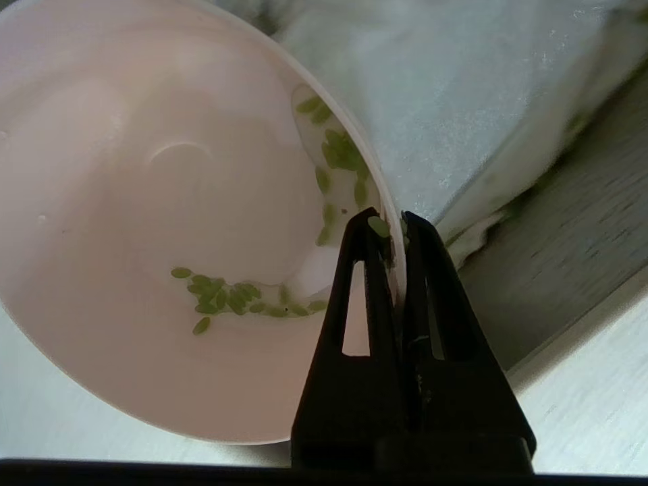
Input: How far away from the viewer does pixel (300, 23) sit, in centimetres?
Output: Approximately 35.6 cm.
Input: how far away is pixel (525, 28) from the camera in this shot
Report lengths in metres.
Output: It's 0.327 m away.
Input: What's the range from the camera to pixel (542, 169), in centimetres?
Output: About 35.7 cm.
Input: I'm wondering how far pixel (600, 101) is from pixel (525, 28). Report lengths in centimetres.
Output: roughly 8.3 cm
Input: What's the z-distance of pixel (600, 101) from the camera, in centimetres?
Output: Its depth is about 33.1 cm.
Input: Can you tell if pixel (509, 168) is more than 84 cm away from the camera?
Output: no
